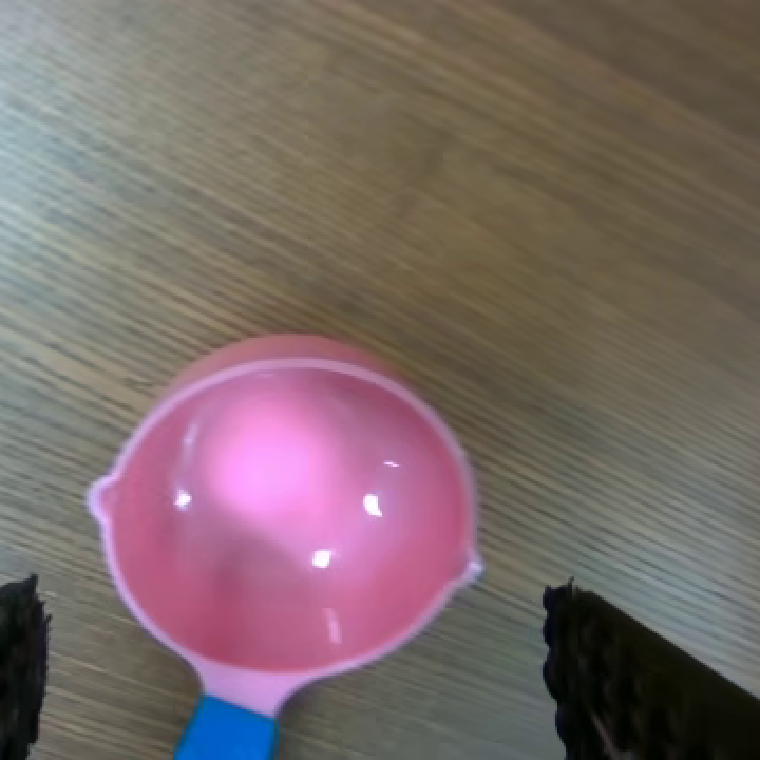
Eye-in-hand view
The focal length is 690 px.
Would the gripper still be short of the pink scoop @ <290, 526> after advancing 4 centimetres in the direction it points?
yep
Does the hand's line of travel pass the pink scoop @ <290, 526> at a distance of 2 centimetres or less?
nope
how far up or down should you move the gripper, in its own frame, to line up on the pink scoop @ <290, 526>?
down by 3.5 centimetres
